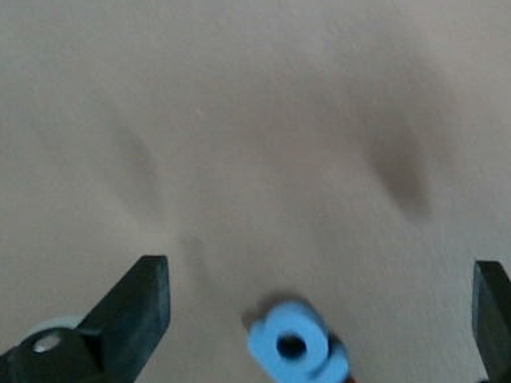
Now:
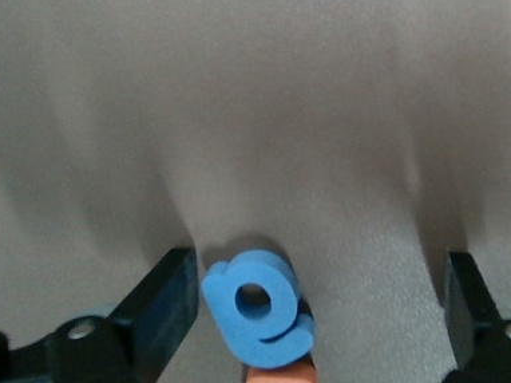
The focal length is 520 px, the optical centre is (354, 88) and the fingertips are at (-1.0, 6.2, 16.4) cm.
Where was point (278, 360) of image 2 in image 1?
out of view
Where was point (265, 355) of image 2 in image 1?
out of view
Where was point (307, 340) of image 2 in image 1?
[343, 366]
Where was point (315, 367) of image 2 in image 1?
out of view
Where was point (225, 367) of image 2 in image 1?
out of view
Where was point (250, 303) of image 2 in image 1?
[290, 350]
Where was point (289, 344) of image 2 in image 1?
[329, 373]
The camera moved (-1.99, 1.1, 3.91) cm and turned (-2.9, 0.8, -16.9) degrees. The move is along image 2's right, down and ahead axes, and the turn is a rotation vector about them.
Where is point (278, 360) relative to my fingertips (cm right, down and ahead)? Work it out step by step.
In image 1: out of view, so can't triangulate
Estimated depth: about 14.6 cm
Right of the camera = (x - centre x) * depth / focal length = (278 - 354) * 14.6 / 520 = -2.1 cm
Down from the camera = (y - centre y) * depth / focal length = (360 - 88) * 14.6 / 520 = 7.6 cm
Offset = (right, down, depth) - fingertips = (-2.1, 7.6, 14.6) - (-1.0, 6.2, 16.4) = (-1.1, 1.4, -1.8) cm
If I closed now, would that point be between the fingertips? maybe
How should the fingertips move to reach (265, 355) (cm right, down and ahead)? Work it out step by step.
In image 1: out of view, so can't triangulate
Estimated depth: about 14.6 cm
Right of the camera = (x - centre x) * depth / focal length = (265 - 354) * 14.6 / 520 = -2.5 cm
Down from the camera = (y - centre y) * depth / focal length = (355 - 88) * 14.6 / 520 = 7.5 cm
Offset = (right, down, depth) - fingertips = (-2.5, 7.5, 14.6) - (-1.0, 6.2, 16.4) = (-1.5, 1.3, -1.8) cm
If I closed now, would that point be between the fingertips? maybe
